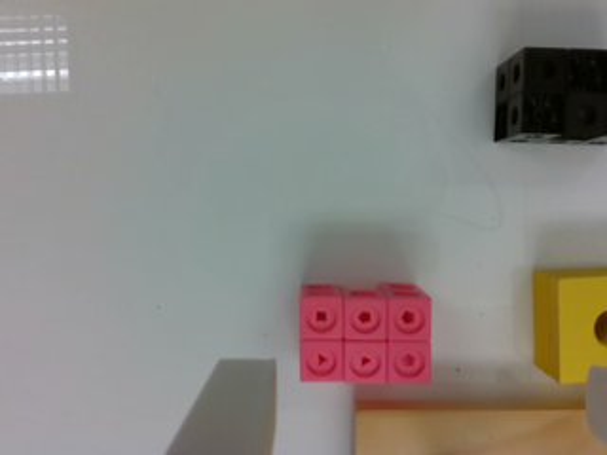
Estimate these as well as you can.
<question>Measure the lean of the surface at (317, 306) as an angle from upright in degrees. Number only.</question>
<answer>78</answer>
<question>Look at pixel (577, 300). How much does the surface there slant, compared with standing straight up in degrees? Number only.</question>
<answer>89</answer>
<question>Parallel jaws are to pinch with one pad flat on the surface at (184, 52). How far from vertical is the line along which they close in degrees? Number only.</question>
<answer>0</answer>
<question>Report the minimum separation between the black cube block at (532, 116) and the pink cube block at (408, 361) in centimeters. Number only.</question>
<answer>9.9</answer>
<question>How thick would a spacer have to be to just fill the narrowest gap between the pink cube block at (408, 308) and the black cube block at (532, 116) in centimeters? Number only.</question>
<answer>8.0</answer>
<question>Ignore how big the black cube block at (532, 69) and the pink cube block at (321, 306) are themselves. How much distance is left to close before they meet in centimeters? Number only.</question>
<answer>12.0</answer>
